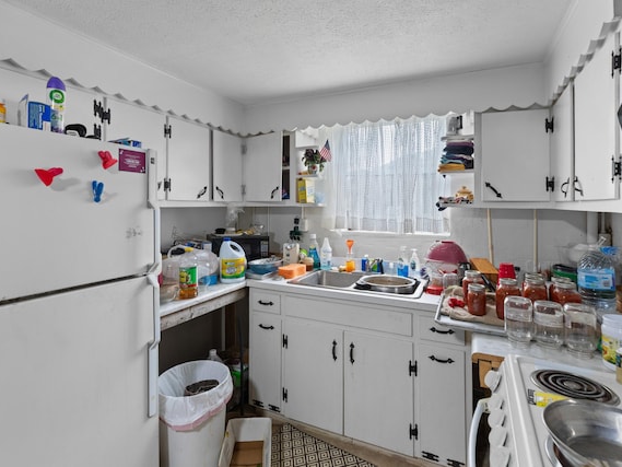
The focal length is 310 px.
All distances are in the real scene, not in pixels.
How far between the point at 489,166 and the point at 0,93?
2.47 meters

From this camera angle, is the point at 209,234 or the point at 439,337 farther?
the point at 209,234

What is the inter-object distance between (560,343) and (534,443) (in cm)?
65

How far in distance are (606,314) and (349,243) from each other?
158 centimetres

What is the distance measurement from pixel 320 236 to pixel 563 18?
198 centimetres

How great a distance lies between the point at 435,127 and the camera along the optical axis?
7.20ft

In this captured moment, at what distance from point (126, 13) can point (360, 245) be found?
1977mm

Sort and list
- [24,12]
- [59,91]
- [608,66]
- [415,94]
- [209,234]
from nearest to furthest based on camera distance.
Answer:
[608,66] → [59,91] → [24,12] → [415,94] → [209,234]

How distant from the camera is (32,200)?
3.41 feet

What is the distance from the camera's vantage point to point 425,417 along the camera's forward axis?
5.45ft

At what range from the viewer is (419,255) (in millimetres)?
2299

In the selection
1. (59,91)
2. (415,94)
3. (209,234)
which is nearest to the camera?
(59,91)

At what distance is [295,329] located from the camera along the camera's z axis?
201 cm

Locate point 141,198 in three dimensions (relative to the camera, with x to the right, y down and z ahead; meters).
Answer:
(-0.72, -0.15, 1.37)

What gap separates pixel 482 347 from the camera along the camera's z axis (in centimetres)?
117

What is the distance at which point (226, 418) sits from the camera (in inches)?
84.3

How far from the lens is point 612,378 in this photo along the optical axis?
90 centimetres

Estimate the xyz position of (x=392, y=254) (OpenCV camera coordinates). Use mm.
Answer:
(649, 163, 2392)

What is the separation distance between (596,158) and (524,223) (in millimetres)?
985

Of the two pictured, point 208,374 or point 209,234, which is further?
point 209,234

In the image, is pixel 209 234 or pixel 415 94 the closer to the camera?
pixel 415 94

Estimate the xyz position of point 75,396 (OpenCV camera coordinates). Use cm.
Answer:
(-85, 59, 117)

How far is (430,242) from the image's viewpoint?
2.26 meters
